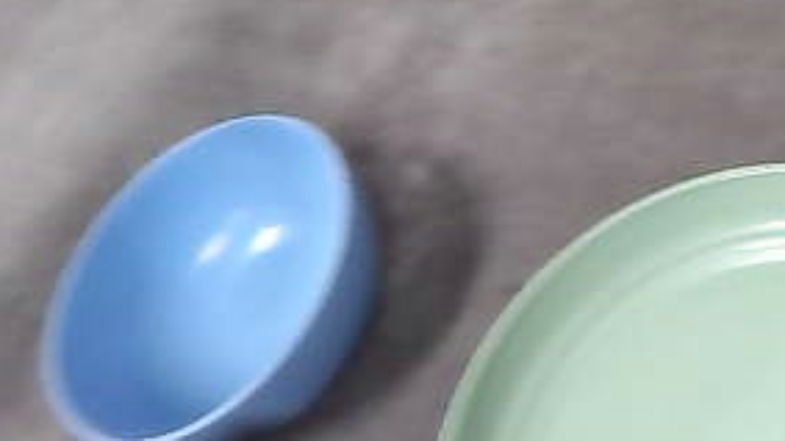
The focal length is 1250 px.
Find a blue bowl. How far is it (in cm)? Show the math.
Pixel: (209, 309)
Edge pixels: (41, 342), (373, 231)
Size in the image = √((373 - 41)² + (342 - 231)²) = 350 px
True size ≈ 13.6 cm
Depth = focal length · true size / size in the image = 1250 · 13.6 / 350 = 48.6 cm
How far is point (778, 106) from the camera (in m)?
0.44
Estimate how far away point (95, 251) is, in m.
0.50
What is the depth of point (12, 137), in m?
0.67
